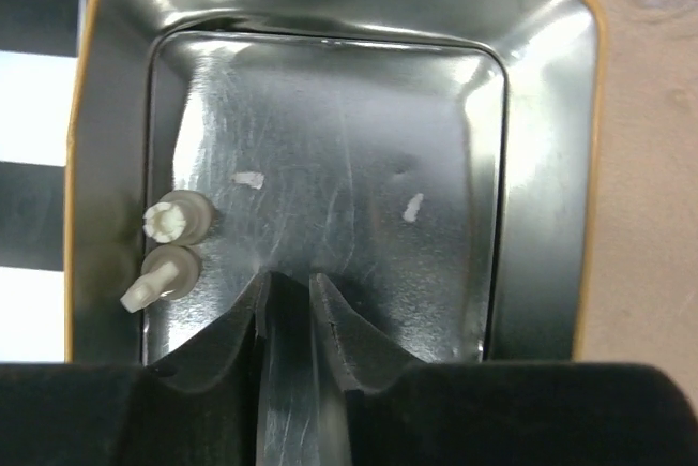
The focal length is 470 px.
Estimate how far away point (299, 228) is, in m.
0.150
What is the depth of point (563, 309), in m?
0.116
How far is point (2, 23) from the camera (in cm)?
13.2
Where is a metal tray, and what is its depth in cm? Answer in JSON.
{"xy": [364, 104], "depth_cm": 14.7}
